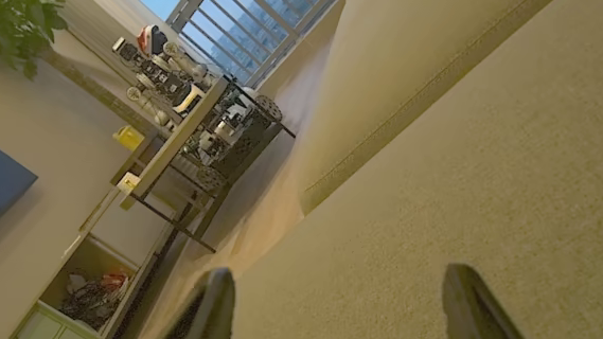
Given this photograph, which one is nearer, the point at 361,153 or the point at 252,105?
the point at 361,153

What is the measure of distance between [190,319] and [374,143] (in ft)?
2.055

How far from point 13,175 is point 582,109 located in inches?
128.17

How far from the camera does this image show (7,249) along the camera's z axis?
2799mm

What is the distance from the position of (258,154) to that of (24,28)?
71.85 inches

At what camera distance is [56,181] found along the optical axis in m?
3.272

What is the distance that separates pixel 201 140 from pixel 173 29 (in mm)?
1431

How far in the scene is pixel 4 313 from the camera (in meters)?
2.566

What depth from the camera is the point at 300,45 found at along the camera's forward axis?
13.863ft

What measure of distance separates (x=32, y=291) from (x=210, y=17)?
2536mm

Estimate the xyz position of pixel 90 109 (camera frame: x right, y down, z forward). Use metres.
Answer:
(-1.482, -0.409, 3.864)

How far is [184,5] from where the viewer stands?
4.317 metres

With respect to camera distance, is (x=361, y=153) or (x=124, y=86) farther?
(x=124, y=86)

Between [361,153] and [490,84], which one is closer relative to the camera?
[490,84]

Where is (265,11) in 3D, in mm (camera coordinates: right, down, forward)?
(-271, -1208, 4265)

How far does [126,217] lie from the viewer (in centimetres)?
299.3

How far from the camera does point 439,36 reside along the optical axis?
679 millimetres

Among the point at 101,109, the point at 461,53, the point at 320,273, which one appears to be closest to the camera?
the point at 320,273

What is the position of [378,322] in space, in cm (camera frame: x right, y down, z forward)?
(4.5, 8.9, 29.6)

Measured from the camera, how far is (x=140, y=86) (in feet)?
10.550

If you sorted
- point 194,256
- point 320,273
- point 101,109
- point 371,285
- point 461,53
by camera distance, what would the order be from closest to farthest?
1. point 371,285
2. point 320,273
3. point 461,53
4. point 194,256
5. point 101,109

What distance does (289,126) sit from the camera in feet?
9.953

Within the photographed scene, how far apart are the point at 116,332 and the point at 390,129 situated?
235.7 centimetres
